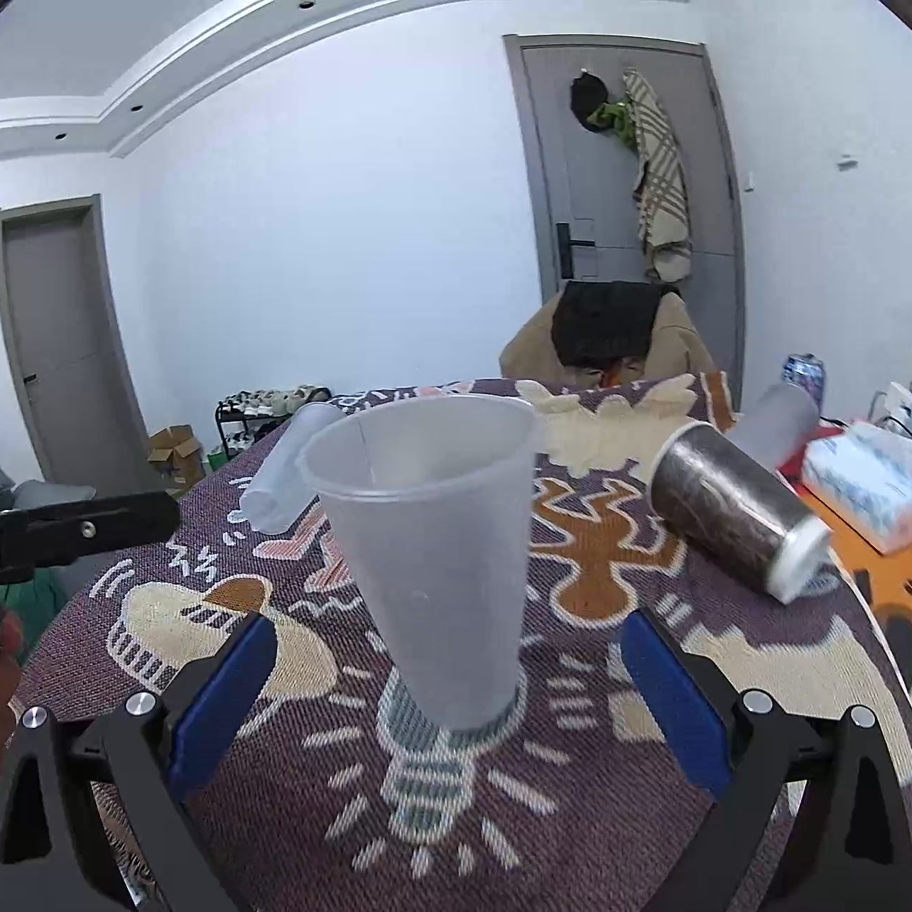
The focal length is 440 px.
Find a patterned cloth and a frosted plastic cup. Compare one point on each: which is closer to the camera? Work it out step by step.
Patterned cloth: pixel (338, 809), depth ≈ 16.5 cm
Frosted plastic cup: pixel (437, 453), depth ≈ 18.6 cm
Compare the depths: 16.5 < 18.6
Closer to the camera: patterned cloth
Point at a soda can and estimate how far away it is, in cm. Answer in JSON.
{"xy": [803, 370], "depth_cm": 39.7}
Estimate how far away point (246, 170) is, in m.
1.606
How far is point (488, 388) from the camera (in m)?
0.640
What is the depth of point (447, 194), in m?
1.550
